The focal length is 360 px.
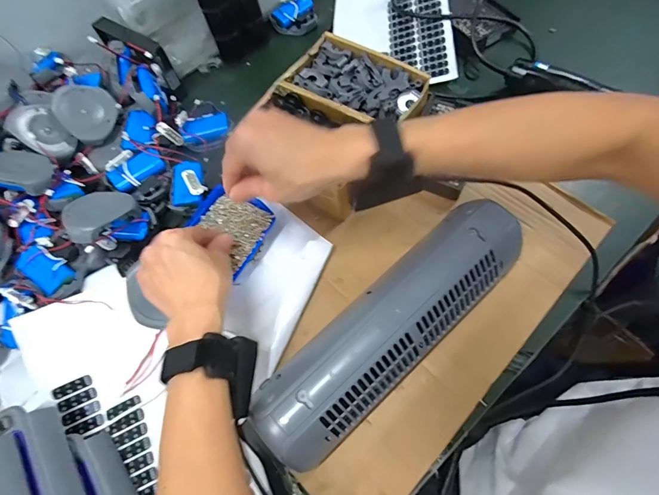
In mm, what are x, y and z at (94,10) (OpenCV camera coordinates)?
(-374, -376, 578)

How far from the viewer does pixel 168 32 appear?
0.542 metres

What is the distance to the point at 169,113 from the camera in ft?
1.744

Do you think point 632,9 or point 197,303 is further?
point 632,9

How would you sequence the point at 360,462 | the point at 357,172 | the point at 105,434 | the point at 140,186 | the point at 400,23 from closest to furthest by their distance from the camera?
1. the point at 357,172
2. the point at 360,462
3. the point at 105,434
4. the point at 140,186
5. the point at 400,23

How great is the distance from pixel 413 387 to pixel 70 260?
0.415 metres

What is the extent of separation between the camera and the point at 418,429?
35.1 centimetres

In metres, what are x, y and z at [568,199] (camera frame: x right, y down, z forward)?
(0.282, -0.056, 0.429)

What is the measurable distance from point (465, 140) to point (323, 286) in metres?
0.226

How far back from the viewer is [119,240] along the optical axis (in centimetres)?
45.1

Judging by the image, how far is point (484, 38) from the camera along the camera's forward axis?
0.530 meters

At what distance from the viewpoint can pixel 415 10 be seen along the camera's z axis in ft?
1.870

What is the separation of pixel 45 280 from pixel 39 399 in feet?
0.416

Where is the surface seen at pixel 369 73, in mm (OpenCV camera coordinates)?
(51, -224, 468)

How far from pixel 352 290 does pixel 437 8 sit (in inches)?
18.14

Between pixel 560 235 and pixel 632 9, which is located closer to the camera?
pixel 560 235

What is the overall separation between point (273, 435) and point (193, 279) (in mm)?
145

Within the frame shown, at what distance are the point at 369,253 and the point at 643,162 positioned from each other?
10.14 inches

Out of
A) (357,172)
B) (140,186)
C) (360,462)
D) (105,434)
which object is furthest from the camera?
(140,186)

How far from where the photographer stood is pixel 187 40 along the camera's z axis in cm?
56.5

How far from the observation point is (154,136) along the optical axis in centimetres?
49.9

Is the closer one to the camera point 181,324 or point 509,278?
point 181,324

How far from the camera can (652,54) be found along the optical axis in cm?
67.8
